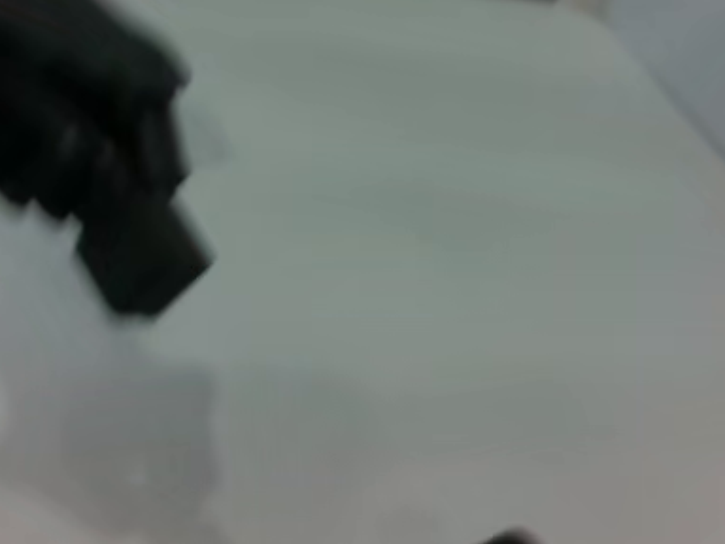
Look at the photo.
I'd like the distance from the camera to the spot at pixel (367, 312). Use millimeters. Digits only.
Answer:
473
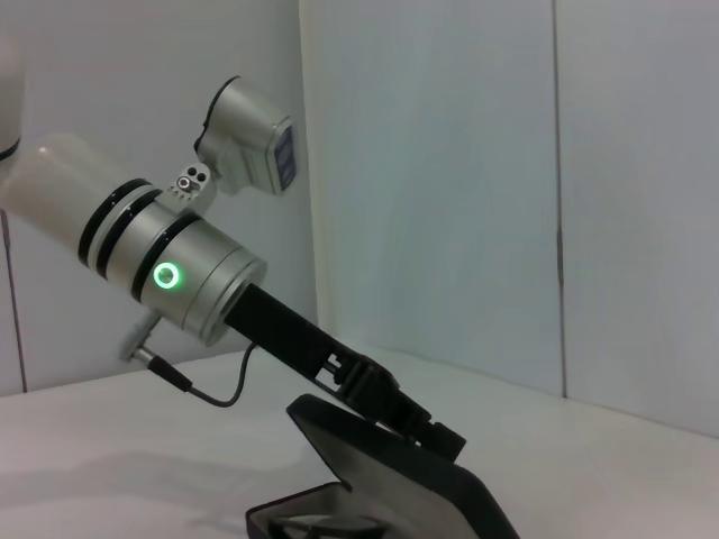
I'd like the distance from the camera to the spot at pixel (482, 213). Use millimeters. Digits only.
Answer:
680
